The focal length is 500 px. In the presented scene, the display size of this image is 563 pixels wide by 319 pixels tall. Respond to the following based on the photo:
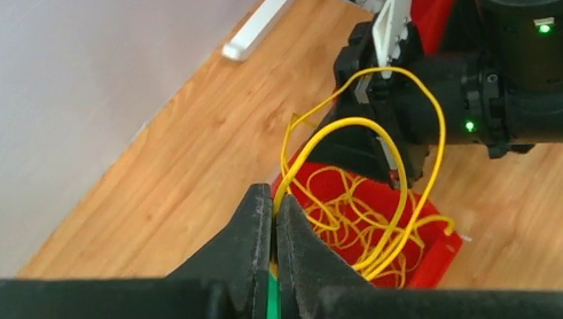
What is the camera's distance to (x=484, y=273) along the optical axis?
496 millimetres

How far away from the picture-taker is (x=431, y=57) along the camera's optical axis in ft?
0.96

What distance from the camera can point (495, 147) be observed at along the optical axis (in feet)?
0.94

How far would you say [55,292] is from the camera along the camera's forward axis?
3.4 centimetres

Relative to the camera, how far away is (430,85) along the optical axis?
11.10 inches

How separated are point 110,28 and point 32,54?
93mm

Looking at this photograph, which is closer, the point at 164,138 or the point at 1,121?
the point at 1,121

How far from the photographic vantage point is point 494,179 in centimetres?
53.8

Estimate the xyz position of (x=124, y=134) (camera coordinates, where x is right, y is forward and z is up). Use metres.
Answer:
(-0.205, 0.643, 0.033)

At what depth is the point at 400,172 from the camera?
292mm

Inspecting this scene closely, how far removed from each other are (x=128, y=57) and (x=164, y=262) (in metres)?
0.25

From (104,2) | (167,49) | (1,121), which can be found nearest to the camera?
(1,121)

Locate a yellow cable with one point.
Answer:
(407, 152)

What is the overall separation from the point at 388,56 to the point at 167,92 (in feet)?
1.48

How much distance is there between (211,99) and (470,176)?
0.34 metres

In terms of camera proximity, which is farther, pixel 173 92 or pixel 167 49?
pixel 173 92

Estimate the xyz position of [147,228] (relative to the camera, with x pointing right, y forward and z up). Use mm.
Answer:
(-161, 595, -82)

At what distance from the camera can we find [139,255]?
0.58 meters
